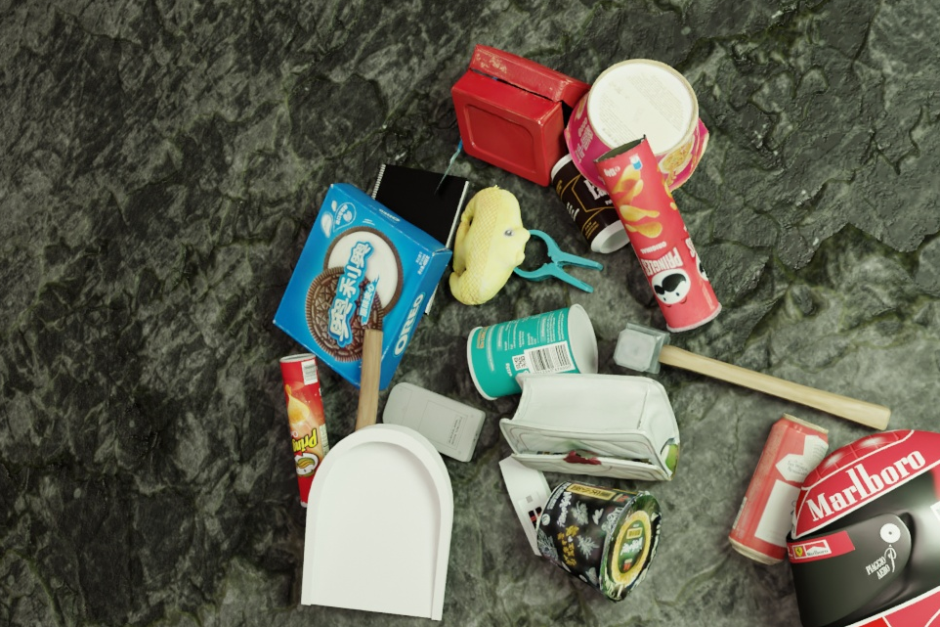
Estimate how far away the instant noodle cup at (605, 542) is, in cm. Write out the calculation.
Opposite edges: (550, 496), (651, 559)
True span across the line of sight ≈ 14.7 cm
Span in pixels = √((651 − 550)² + (559 − 496)²) = 119 px
Focal length ≈ 900 px
Distance from the camera = focal length × true span ÷ span in pixels = 900 × 14.7 ÷ 119 = 111.2 cm
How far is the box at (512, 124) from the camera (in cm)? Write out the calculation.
Opposite edges: (451, 89), (563, 135)
True span across the line of sight ≈ 16.6 cm
Span in pixels = √((563 − 451)² + (135 − 89)²) = 121 px
Distance from the camera = focal length × true span ÷ span in pixels = 900 × 16.6 ÷ 121 = 123.5 cm
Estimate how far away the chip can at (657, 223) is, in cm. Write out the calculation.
Opposite edges: (619, 147), (697, 327)
True span across the line of sight ≈ 23.7 cm
Span in pixels = √((697 − 619)² + (327 − 147)²) = 196 px
Distance from the camera = focal length × true span ÷ span in pixels = 900 × 23.7 ÷ 196 = 108.8 cm
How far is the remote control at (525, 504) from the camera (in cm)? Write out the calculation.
Opposite edges: (504, 458), (541, 555)
True span across the line of sight ≈ 13.8 cm
Span in pixels = √((541 − 504)² + (555 − 458)²) = 104 px
Distance from the camera = focal length × true span ÷ span in pixels = 900 × 13.8 ÷ 104 = 119.4 cm
